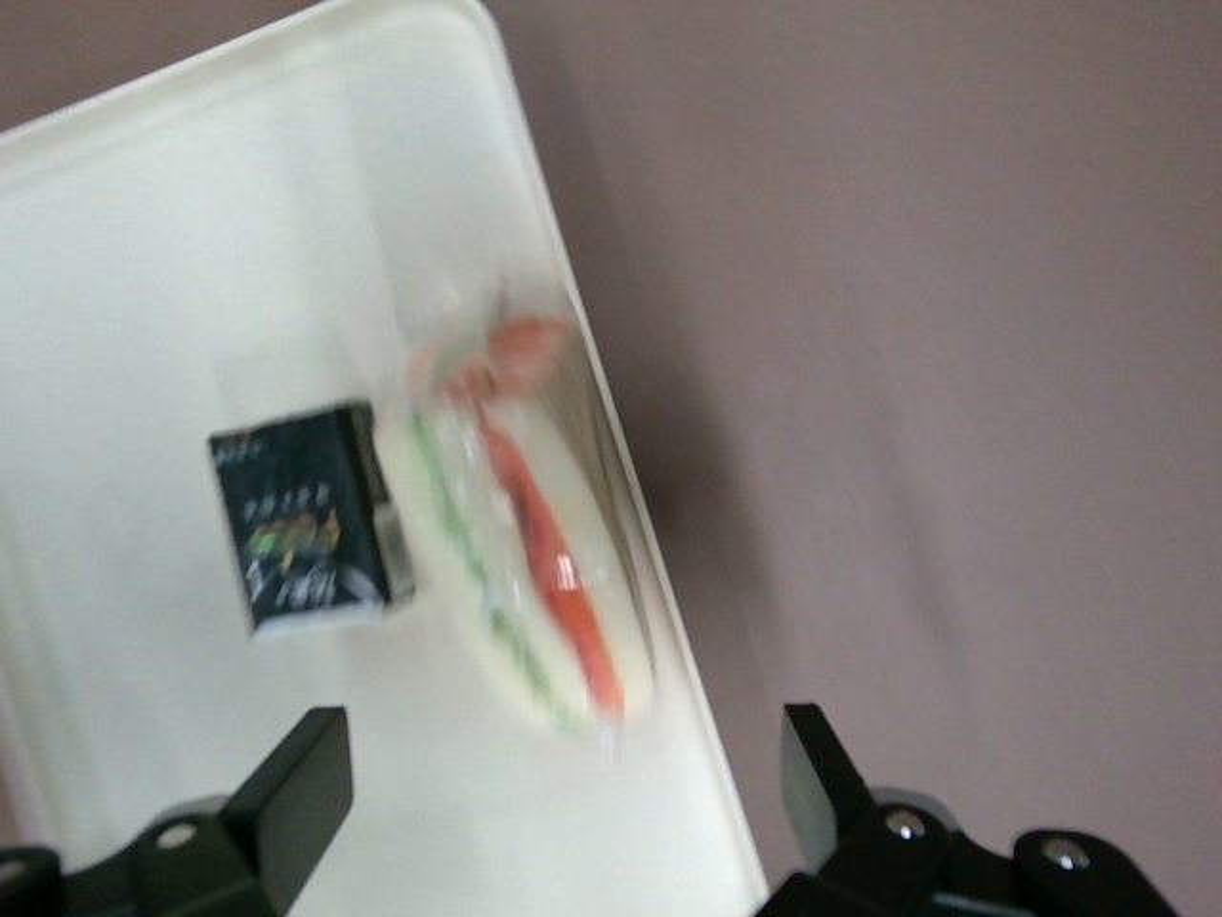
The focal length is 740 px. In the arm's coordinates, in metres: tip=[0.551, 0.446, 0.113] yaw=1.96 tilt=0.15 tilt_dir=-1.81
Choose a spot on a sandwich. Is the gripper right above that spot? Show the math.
Sandwich: pixel (527, 575)
Where the gripper would land: (613, 632)
Gap right in the image ≈ -0.022 m
Gap up in the image ≈ 0.019 m
Image right, in the arm's axes = (cos(yaw), sin(yaw)) = (cos(1.96), sin(1.96)) = (-0.379, 0.925)
Image up, in the arm's axes = (-sin(yaw), cos(yaw)) = (-0.925, -0.379)
Move = gap right · image right + gap up · image up = -0.022 · (-0.379, 0.925) + 0.019 · (-0.925, -0.379) = (-0.009, -0.028) m
Goal = tip + move = (0.551, 0.446) + (-0.009, -0.028) = (0.542, 0.418) m
Length of the move = √((-0.009)² + (-0.028)²) = 0.029 m
Lined up (within 0.02 m)? 0.029 ≥ 0.02, so no
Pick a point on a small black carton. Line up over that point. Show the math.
Small black carton: pixel (306, 518)
Where the gripper would land: (613, 632)
Gap right in the image ≈ -0.109 m
Gap up in the image ≈ 0.030 m
Image right, in the arm's axes = (cos(yaw), sin(yaw)) = (cos(1.96), sin(1.96)) = (-0.379, 0.925)
Image up, in the arm's axes = (-sin(yaw), cos(yaw)) = (-0.925, -0.379)
Move = gap right · image right + gap up · image up = -0.109 · (-0.379, 0.925) + 0.030 · (-0.925, -0.379) = (0.014, -0.112) m
Goal = tip + move = (0.551, 0.446) + (0.014, -0.112) = (0.565, 0.334) m
Length of the move = √(0.014² + (-0.112)²) = 0.113 m
Already lined up (within 0.02 m)? 0.113 ≥ 0.02, so no
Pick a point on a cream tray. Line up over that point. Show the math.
Cream tray: pixel (191, 287)
Where the gripper would land: (613, 632)
Gap right in the image ≈ -0.170 m
Gap up in the image ≈ 0.117 m
Image right, in the arm's axes = (cos(yaw), sin(yaw)) = (cos(1.96), sin(1.96)) = (-0.379, 0.925)
Image up, in the arm's axes = (-sin(yaw), cos(yaw)) = (-0.925, -0.379)
Move = gap right · image right + gap up · image up = -0.170 · (-0.379, 0.925) + 0.117 · (-0.925, -0.379) = (-0.044, -0.202) m
Goal = tip + move = (0.551, 0.446) + (-0.044, -0.202) = (0.507, 0.244) m
Length of the move = √((-0.044)² + (-0.202)²) = 0.207 m
Already lined up (within 0.02 m)? 0.207 ≥ 0.02, so no
